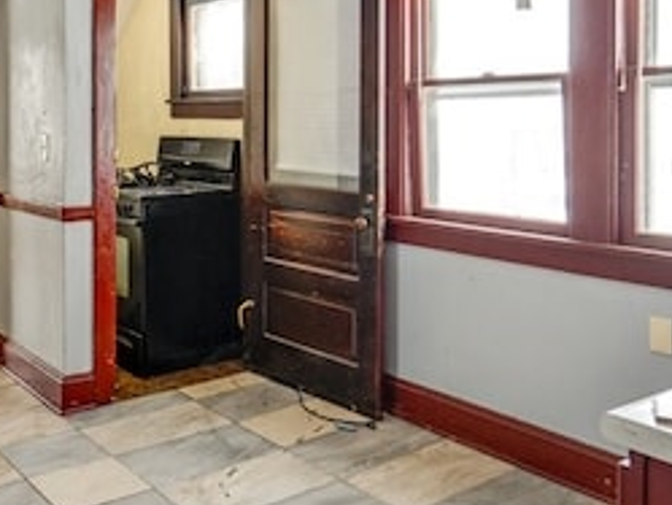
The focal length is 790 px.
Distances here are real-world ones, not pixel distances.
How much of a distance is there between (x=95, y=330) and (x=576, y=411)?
74.6 inches

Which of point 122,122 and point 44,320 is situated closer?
point 44,320

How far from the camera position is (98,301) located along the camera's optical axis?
3465 mm

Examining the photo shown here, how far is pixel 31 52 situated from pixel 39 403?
1.63 m

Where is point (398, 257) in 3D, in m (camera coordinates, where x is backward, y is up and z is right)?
(-3.65, -0.01, 0.24)

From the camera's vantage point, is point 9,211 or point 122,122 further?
point 122,122

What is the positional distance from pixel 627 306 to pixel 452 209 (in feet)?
2.58

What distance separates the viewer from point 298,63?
3.82 meters

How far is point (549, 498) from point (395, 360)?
32.6 inches

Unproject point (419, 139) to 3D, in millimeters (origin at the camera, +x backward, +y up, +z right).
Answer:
(-3565, 503, 335)

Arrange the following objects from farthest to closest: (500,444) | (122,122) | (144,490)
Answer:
(122,122)
(500,444)
(144,490)

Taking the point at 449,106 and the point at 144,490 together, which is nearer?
the point at 144,490

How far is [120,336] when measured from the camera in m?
4.17

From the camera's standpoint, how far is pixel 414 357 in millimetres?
3647

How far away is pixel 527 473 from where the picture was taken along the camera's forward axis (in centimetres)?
328

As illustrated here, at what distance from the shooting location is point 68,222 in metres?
3.32

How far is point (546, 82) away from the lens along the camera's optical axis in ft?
10.3

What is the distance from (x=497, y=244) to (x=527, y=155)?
0.36 m

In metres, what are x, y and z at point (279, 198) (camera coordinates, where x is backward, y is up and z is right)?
(-3.90, 0.27, -0.29)

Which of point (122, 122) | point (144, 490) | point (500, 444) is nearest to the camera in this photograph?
point (144, 490)

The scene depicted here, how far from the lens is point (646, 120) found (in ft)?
9.69

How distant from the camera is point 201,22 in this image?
189 inches

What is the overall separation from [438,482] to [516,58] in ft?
5.26
